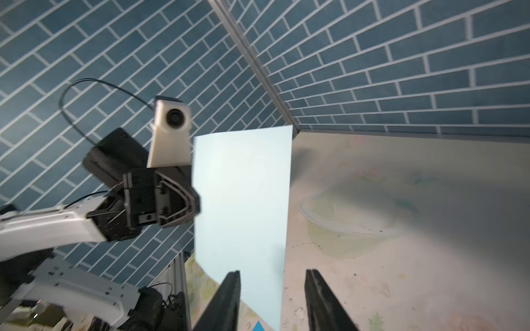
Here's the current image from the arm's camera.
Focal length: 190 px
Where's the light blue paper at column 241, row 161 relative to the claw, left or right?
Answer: Should be left.
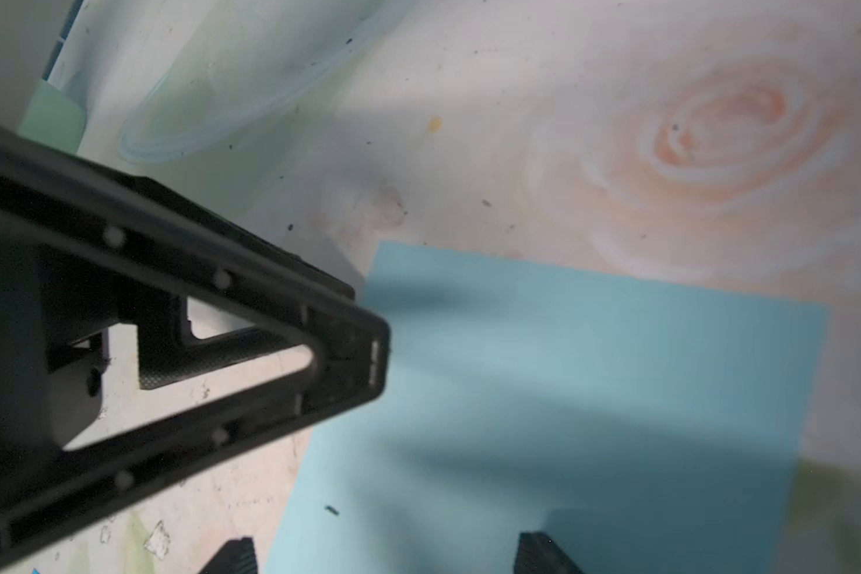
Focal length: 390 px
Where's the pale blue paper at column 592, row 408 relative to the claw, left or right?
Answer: Should be right.
